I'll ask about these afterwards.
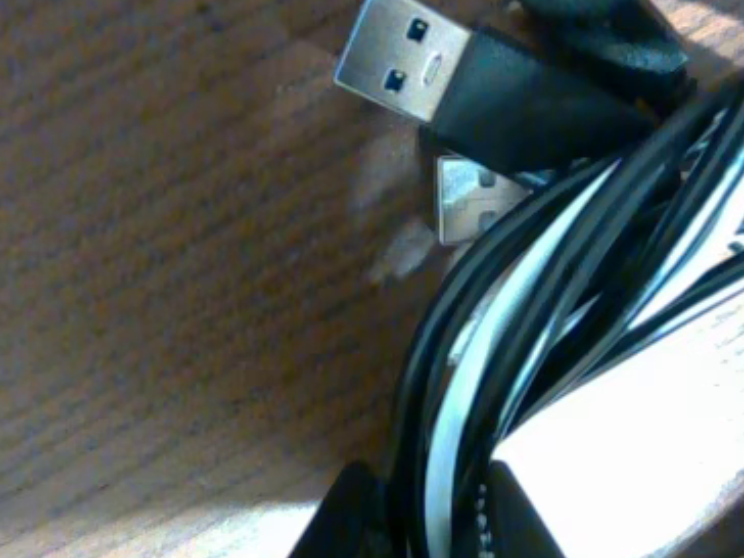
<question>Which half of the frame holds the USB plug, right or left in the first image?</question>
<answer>Right.</answer>
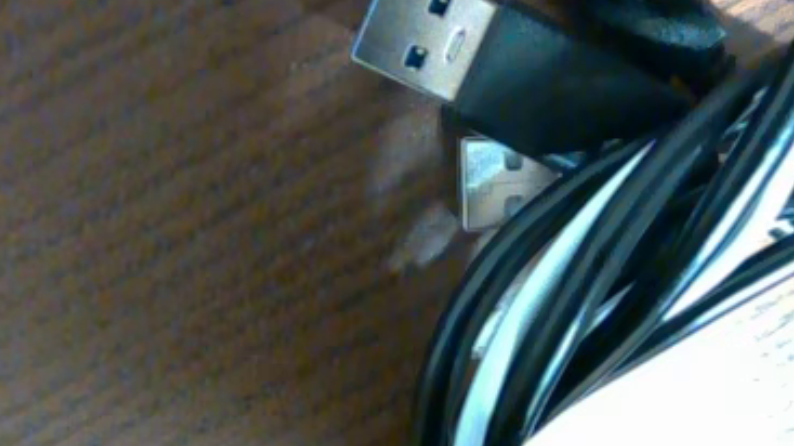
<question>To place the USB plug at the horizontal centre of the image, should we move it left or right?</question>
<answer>Left.</answer>
